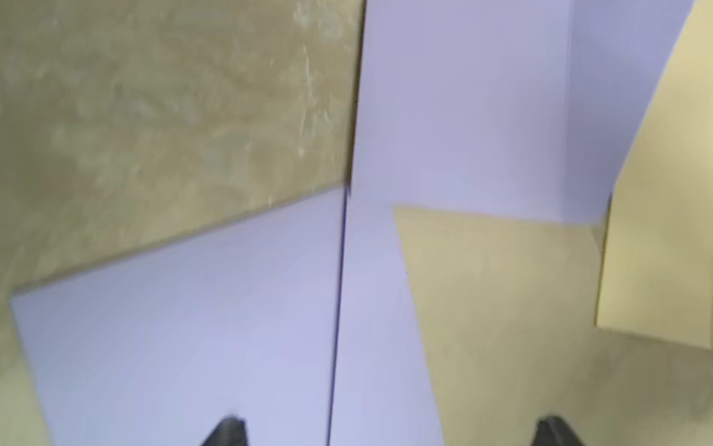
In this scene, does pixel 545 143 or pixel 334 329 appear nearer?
pixel 334 329

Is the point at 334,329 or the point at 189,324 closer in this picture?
the point at 189,324

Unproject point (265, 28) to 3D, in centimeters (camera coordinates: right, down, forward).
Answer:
(-2.7, -5.6, 15.1)

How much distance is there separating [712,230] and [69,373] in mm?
321

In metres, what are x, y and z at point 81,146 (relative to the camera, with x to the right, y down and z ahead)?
(-0.069, -0.019, 0.132)

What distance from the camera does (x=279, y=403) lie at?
0.16 metres

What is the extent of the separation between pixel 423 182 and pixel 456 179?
0.052 feet

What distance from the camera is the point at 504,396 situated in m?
0.21

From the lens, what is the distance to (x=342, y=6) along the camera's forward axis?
16.3 centimetres

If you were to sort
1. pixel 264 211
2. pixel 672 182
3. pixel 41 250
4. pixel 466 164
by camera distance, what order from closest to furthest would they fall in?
pixel 41 250 < pixel 264 211 < pixel 466 164 < pixel 672 182

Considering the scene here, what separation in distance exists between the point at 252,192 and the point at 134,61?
1.81 inches

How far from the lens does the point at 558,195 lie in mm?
217

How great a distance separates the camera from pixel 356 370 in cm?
17.3

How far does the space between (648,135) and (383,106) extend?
164mm

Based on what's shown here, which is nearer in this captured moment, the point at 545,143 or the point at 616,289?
the point at 545,143

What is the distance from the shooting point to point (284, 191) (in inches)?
6.22

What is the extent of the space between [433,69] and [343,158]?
4.8 centimetres

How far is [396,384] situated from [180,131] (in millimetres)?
106

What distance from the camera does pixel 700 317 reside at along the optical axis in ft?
0.92

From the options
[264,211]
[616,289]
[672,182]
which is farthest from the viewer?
[672,182]

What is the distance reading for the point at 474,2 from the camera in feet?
0.62

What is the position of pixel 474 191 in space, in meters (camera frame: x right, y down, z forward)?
(0.046, -0.012, 0.193)

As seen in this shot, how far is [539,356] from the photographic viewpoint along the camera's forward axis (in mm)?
216
